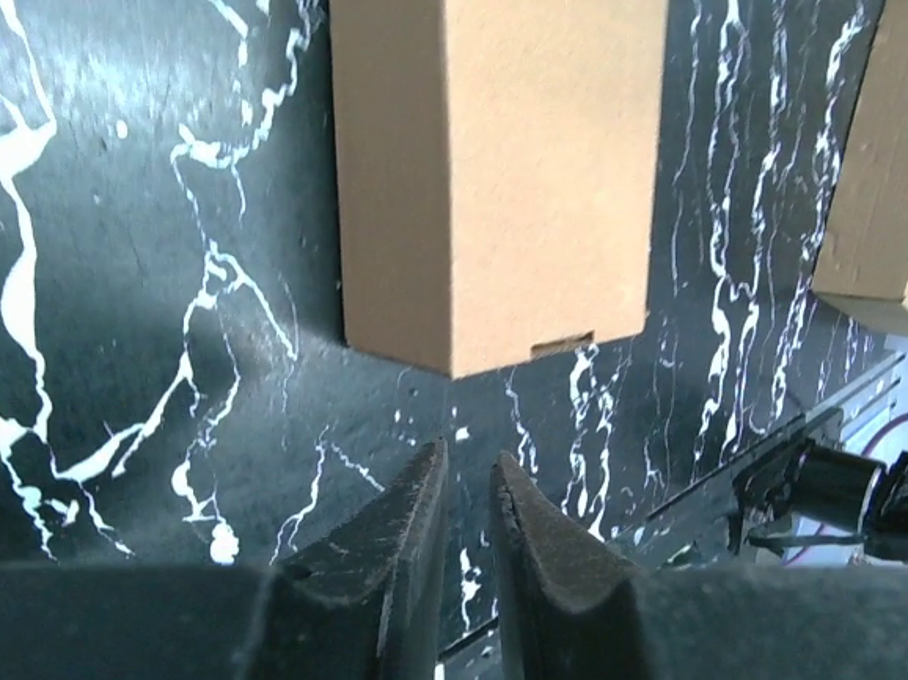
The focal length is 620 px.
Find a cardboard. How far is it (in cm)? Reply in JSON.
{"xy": [497, 124], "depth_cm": 15.6}
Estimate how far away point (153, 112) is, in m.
0.149
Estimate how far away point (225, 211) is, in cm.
16.5
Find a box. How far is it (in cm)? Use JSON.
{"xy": [882, 234], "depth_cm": 43.7}
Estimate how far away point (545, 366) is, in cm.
27.1
